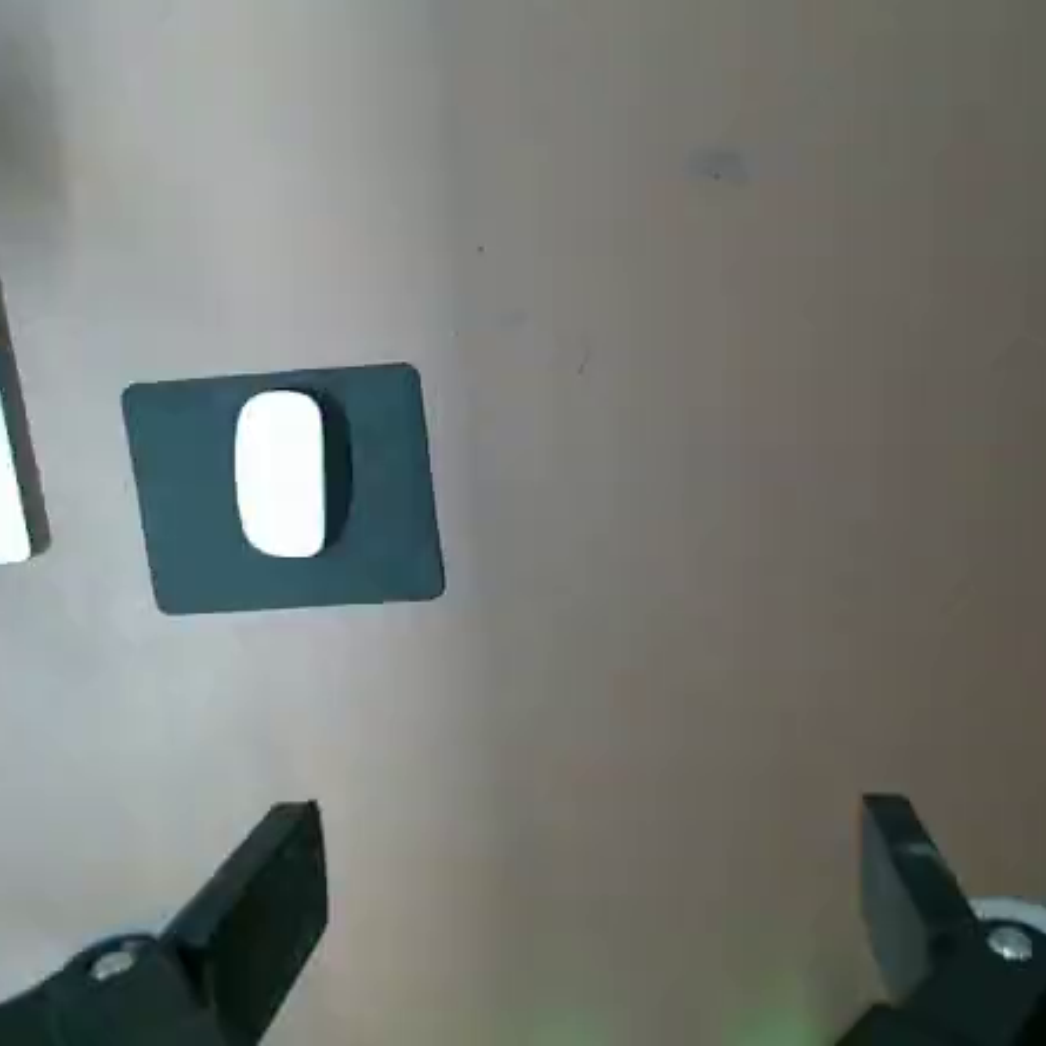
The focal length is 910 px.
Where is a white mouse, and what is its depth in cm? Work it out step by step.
Location: (278, 436)
Edges: (280, 391), (280, 555)
Size in the image = 555 − 391 = 164 px
Actual size ≈ 11.0 cm
Distance from the camera = focal length × actual size ÷ size in the image = 910 × 11.0 ÷ 164 = 61.0 cm
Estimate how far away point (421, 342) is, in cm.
60.1
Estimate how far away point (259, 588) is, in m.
0.632
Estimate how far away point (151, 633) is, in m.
0.640
